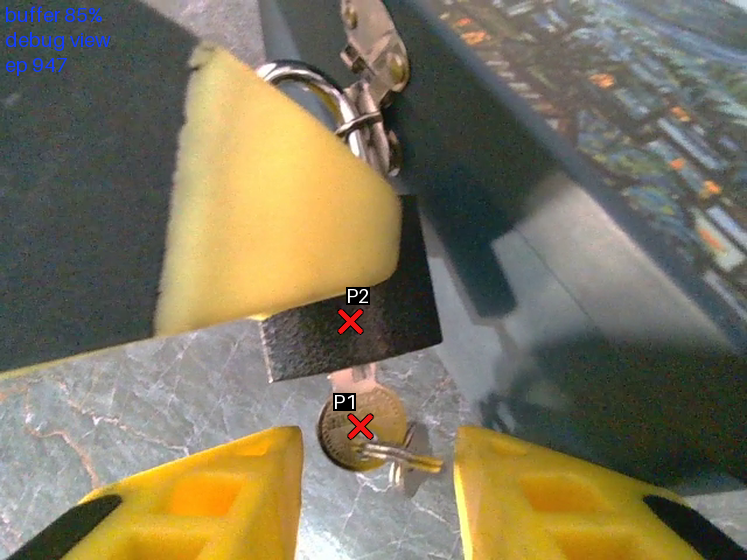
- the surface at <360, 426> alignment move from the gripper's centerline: Left 4 mm, up 8 mm.
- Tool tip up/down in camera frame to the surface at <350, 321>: Up.
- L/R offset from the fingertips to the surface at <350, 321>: Left 5 mm.
